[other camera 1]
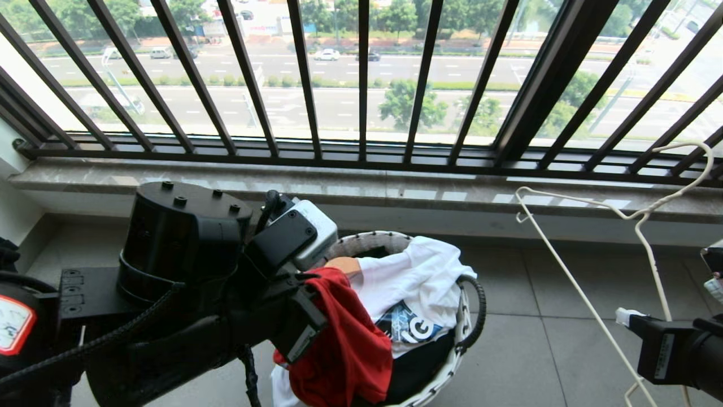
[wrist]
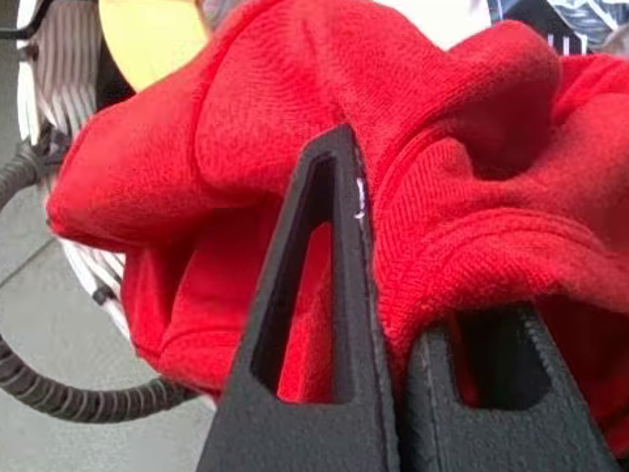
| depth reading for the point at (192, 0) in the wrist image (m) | 0.348 |
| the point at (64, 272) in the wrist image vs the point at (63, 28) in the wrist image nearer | point at (63, 28) in the wrist image |
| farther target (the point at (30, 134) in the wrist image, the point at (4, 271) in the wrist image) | point at (4, 271) in the wrist image |
